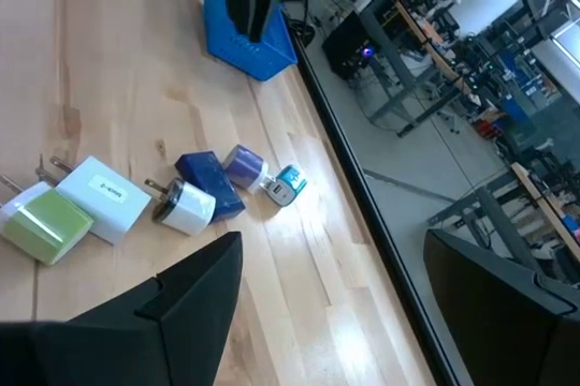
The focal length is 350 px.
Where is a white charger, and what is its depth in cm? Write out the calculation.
Pixel: (184, 210)
Edges: (167, 225), (185, 182)
Size in the image = sqrt((185 - 167)**2 + (225 - 182)**2) = 47 px
Physical size ~ 3.4 cm
Depth = focal length * physical size / size in the image = 350 * 3.4 / 47 = 25.3 cm
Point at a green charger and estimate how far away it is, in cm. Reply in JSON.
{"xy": [40, 221], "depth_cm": 17.8}
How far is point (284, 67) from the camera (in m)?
0.471
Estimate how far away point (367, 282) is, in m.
0.400
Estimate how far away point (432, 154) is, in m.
4.227
